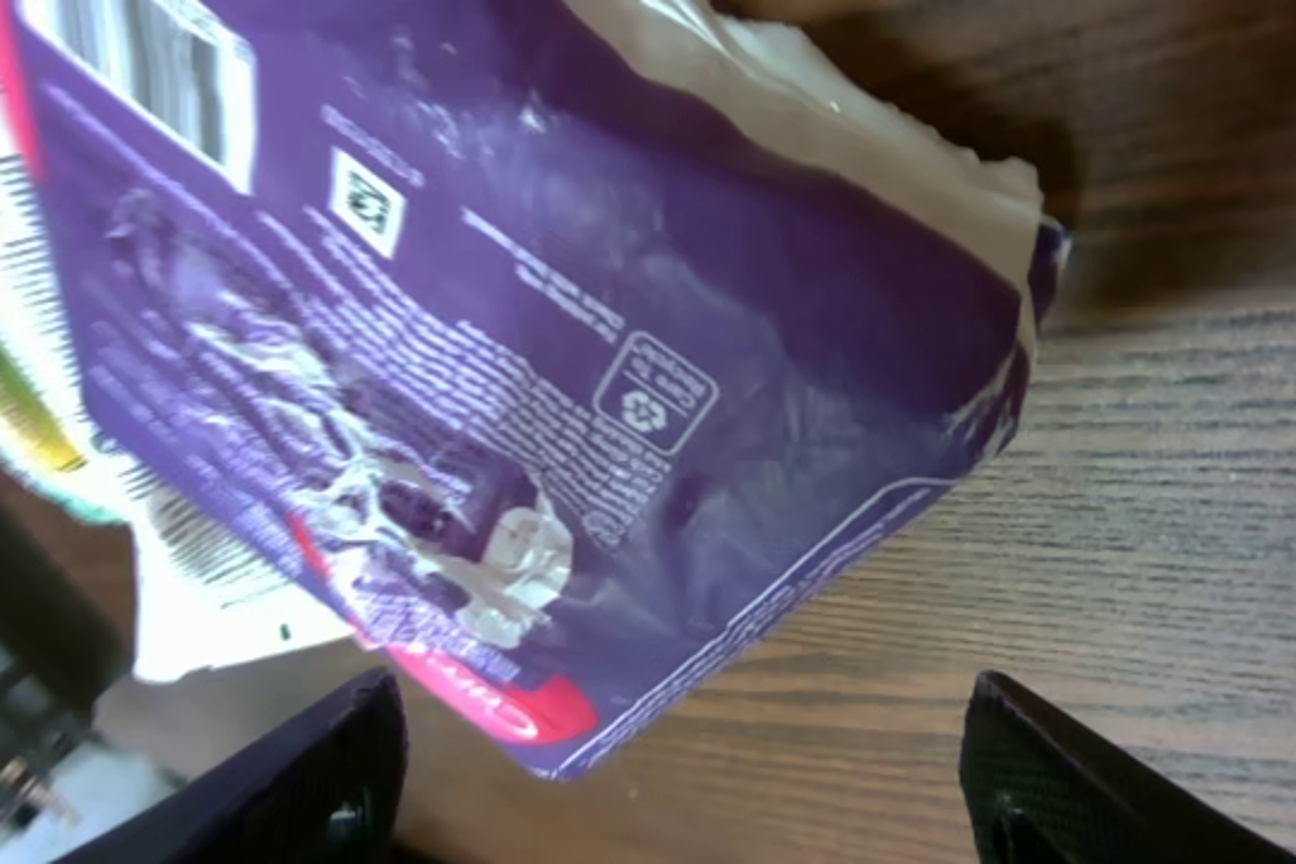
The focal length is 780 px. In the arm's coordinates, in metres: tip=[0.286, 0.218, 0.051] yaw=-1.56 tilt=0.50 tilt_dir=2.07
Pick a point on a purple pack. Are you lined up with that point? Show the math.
Purple pack: at (555, 303)
Spot straight below the gripper: (703, 668)
Error right in the picture ≈ -0.016 m
Error up in the picture ≈ 0.049 m
Picture right, in the arm's axes = (cos(yaw), sin(yaw)) = (cos(-1.56), sin(-1.56)) = (0.011, -1.000)
Picture up, in the arm's axes = (-sin(yaw), cos(yaw)) = (1.000, 0.011)
Move = error right × picture right + error up × picture up = -0.016 × (0.011, -1.000) + 0.049 × (1.000, 0.011) = (0.049, 0.017) m
New position = tip + move = (0.286, 0.218) + (0.049, 0.017) = (0.335, 0.235) m
Distance to move = √(0.049² + 0.017²) = 0.052 m
Lined up (within 0.02 m)? 0.052 ≥ 0.02, so no
